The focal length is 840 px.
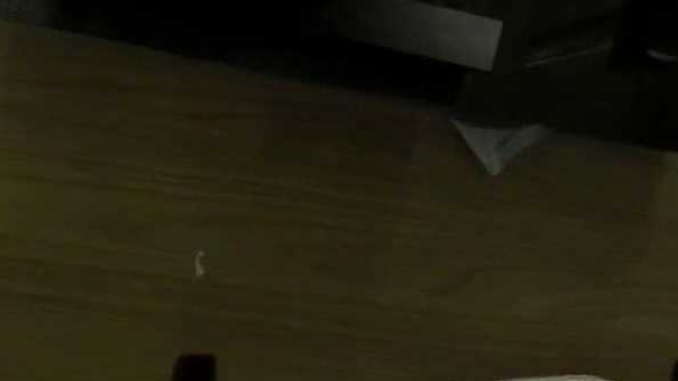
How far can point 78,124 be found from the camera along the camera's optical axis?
1.638 feet

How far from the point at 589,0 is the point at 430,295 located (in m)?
0.903

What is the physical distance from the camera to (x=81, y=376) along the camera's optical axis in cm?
50.8

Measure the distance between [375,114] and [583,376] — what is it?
0.217 metres

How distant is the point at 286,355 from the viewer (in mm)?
526

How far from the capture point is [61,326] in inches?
19.84

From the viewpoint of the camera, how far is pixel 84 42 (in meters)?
0.499

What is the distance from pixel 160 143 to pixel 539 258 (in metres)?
0.250

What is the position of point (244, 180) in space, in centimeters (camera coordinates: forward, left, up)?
(51.7, 5.9, 0.6)

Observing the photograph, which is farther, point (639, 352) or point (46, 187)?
point (639, 352)

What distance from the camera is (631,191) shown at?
0.554 meters

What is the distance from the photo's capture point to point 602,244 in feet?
1.812

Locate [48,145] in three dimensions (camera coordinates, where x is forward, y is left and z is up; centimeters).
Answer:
(49.7, 17.4, 2.7)

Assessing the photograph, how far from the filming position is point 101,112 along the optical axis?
501 millimetres

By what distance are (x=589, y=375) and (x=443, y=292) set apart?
114mm

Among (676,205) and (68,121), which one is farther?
(676,205)

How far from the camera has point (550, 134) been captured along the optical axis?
545 mm

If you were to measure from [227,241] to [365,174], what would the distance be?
0.096 meters

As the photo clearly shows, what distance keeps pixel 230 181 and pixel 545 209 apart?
201 millimetres

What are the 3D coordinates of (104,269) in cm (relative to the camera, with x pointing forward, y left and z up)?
(50.6, 14.4, -4.9)
